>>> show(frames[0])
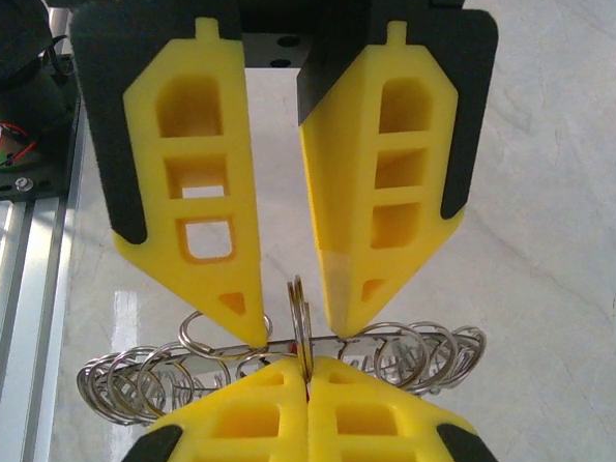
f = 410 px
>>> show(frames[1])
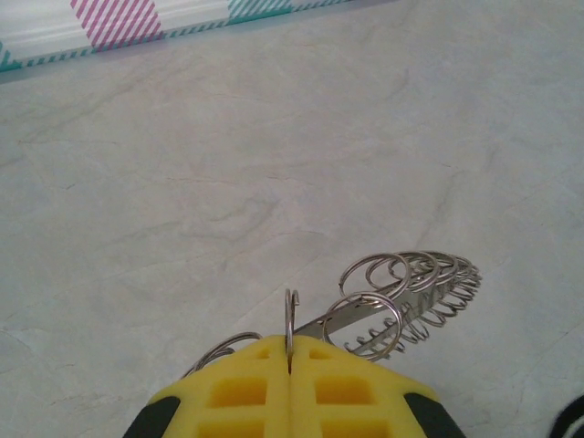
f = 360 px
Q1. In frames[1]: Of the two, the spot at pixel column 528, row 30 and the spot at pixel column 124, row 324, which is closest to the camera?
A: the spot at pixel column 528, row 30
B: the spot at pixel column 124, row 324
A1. B

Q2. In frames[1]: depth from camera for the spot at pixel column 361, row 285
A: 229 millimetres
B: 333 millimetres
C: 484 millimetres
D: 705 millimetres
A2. B

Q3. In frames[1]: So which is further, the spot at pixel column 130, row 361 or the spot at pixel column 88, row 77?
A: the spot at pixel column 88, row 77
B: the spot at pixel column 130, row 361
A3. A

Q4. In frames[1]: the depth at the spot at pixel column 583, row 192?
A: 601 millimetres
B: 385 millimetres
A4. B

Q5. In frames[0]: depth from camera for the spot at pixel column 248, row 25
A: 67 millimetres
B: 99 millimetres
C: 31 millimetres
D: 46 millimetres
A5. B

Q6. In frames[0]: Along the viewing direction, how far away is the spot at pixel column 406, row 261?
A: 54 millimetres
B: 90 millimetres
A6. B

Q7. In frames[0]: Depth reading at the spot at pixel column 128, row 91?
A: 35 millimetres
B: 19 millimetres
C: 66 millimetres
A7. C

